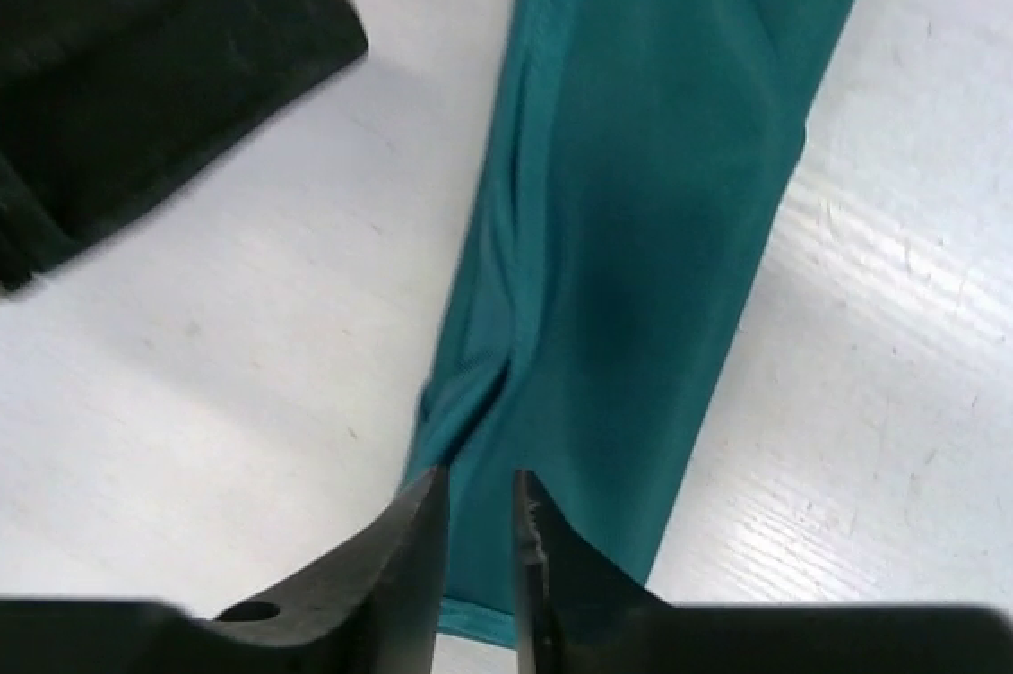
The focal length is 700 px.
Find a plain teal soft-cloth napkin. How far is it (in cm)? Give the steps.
Position in the image: (657, 86)
Edges: (468, 234), (735, 329)
Apparent size = √((735 − 468)² + (329 − 234)²) = 283 px
True size ≈ 8.2 cm
Distance = focal length × true size / apparent size = 700 × 8.2 / 283 = 20.3 cm
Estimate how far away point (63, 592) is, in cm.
28.6
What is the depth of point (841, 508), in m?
0.206
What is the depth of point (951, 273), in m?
0.184
